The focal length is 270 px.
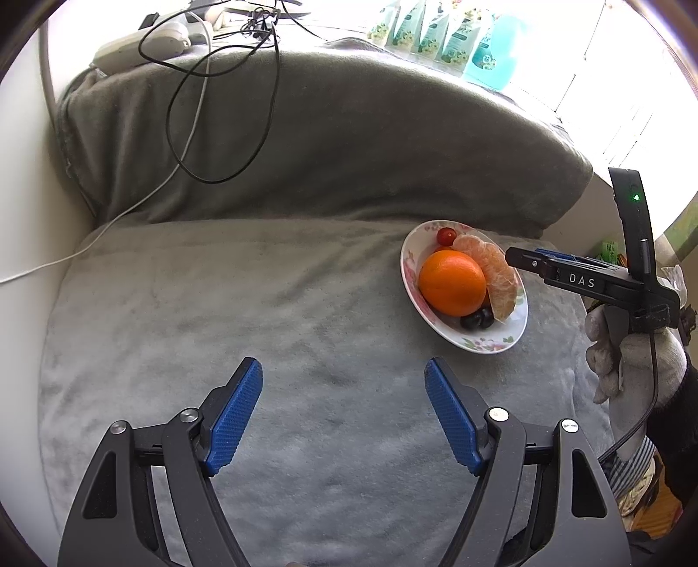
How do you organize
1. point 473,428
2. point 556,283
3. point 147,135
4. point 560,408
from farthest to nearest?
point 560,408, point 147,135, point 556,283, point 473,428

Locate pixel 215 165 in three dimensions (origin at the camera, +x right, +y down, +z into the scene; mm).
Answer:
(-155, -149, 270)

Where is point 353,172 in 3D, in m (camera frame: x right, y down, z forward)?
(0.011, -0.144, 0.308)

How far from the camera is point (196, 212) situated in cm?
31.3

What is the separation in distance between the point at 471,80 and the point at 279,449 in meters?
0.774

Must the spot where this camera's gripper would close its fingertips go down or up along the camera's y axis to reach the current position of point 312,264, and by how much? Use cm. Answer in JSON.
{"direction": "up", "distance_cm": 6.1}

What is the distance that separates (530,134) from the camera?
0.255 meters

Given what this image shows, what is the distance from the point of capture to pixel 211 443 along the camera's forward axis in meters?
0.062

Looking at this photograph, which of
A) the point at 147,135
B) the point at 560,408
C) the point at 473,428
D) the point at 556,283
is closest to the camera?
the point at 473,428

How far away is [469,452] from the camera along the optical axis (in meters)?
0.062

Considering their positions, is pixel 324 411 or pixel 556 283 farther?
pixel 324 411

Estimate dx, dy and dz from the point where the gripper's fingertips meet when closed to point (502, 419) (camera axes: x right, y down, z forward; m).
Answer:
(0.050, 0.006, -0.064)

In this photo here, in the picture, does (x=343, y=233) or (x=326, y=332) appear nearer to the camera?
(x=326, y=332)

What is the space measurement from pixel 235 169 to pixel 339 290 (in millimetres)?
192

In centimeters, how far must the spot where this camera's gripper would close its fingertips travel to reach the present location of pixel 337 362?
11.4

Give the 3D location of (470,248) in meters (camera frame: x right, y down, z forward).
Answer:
(0.145, -0.047, 0.283)

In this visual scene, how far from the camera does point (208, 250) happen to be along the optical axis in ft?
0.894

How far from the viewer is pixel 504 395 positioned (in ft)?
0.806

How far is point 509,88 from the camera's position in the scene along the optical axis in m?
0.434

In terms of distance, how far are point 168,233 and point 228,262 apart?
0.098 metres

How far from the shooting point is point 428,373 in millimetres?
110

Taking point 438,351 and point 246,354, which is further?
point 438,351

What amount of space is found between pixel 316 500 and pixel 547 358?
0.331 metres

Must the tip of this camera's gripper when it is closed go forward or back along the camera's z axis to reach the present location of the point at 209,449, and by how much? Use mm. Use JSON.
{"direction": "back", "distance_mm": 70}

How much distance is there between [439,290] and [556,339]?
24.2 centimetres

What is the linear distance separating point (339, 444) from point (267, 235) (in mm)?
231

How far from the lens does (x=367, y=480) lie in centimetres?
18.5
